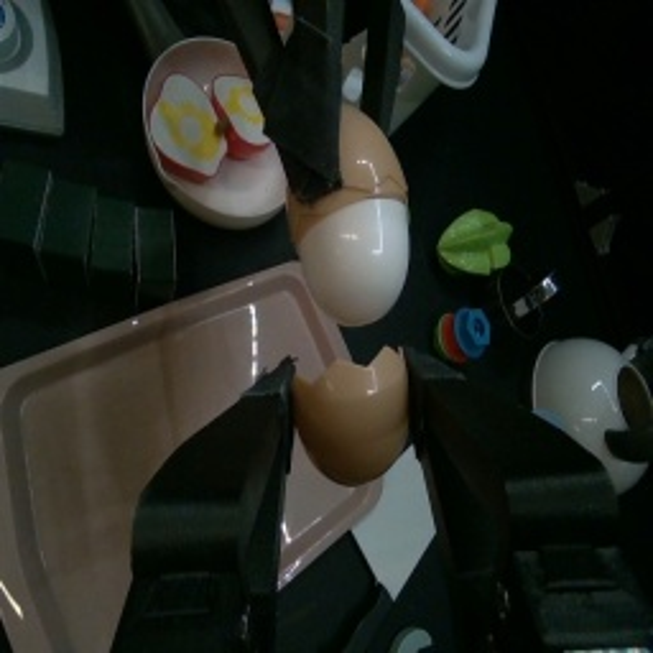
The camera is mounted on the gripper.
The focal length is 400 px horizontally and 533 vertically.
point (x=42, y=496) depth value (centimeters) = 21.6
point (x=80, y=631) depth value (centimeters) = 20.8
